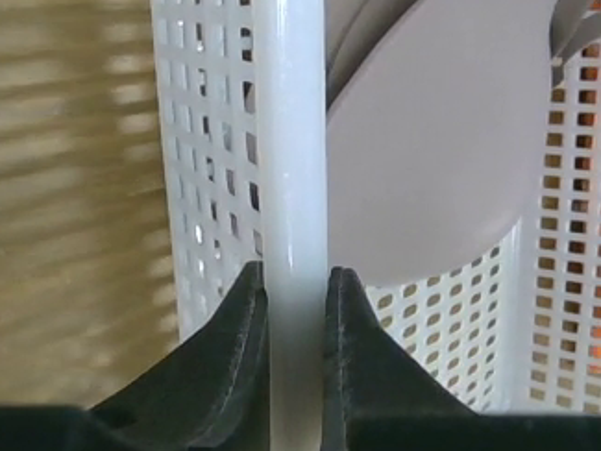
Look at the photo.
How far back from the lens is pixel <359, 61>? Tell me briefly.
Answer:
I'd say 23.7 centimeters.
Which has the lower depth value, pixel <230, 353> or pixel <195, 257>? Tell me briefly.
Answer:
Looks like pixel <230, 353>.
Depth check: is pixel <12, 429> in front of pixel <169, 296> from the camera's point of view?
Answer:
Yes.
